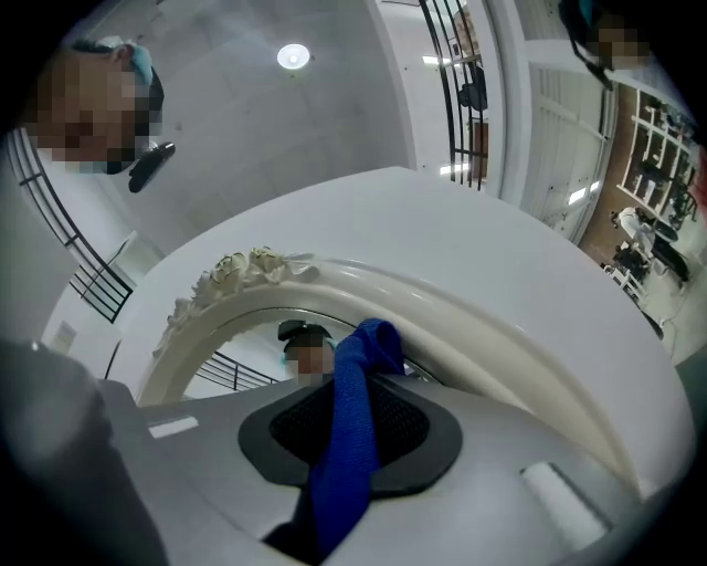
**I want to know how far pixel (305, 266) is from pixel (372, 297). (in cm)**
7.8 cm

**How much more remote from the camera is pixel (224, 336) than pixel (305, 266), in cm?**
4.5 cm

**If you stretched a string from pixel (224, 336) straight to pixel (263, 293), how long would it be, in cm?**
11.3 cm

**Given pixel (402, 415) and pixel (263, 293), return the one closer to the camera.**
Pixel (402, 415)

**If I drew a straight line from pixel (405, 137) to pixel (220, 317), how long would it be, in cm?**
412.7 cm

**How far from the camera would you say pixel (405, 137) is, in cm?**
264.7 cm

**Looking at this photo, what's the depth of pixel (372, 297), in cm?**
11.8 cm

**Camera-to-pixel (220, 317) range, in cm?**
19.0 cm

